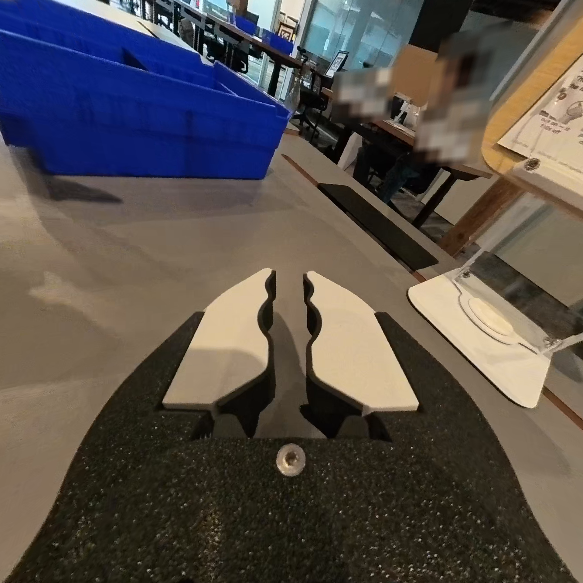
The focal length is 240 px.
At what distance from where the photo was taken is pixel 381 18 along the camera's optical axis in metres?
3.559

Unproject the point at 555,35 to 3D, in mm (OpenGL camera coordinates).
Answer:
(2560, 2483, -2369)

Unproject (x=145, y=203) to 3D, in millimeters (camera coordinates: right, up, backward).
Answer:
(-153, 92, -256)

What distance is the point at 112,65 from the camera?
0.656 ft

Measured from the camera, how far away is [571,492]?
19.7cm

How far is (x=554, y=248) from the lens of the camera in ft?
8.676

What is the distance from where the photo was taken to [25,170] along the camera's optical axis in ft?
0.748

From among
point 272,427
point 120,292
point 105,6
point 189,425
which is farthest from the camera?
point 105,6

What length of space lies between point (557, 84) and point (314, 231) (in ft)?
0.955

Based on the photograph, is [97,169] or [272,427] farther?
[97,169]

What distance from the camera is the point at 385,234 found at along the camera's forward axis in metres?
0.428

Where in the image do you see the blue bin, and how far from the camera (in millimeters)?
[142,126], 246 millimeters

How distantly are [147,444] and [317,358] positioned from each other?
47mm

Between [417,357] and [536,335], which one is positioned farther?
[536,335]

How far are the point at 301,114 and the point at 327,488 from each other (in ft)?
15.365

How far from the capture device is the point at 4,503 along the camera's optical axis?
9.7 cm

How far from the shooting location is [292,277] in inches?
10.19

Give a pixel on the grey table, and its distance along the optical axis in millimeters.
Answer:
(126,252), 204 millimeters

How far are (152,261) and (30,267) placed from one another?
0.240ft
